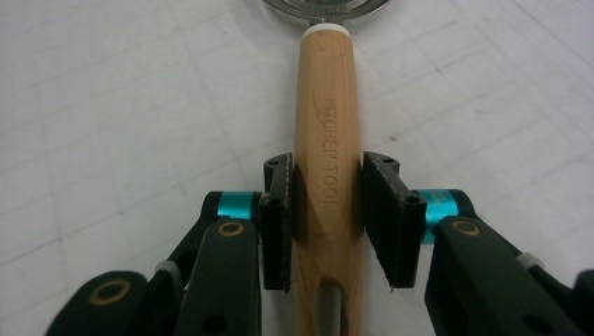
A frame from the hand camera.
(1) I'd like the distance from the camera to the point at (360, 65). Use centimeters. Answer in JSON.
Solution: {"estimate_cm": 13.6}
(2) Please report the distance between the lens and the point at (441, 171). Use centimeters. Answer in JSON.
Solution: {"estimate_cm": 11.5}
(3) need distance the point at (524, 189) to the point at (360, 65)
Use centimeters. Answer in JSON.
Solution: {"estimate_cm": 8.1}
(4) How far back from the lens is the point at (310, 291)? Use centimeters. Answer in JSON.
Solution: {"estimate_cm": 7.8}
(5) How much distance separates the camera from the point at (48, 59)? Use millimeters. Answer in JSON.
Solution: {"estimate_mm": 149}
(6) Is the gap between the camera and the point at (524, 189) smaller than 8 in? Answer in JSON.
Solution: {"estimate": true}
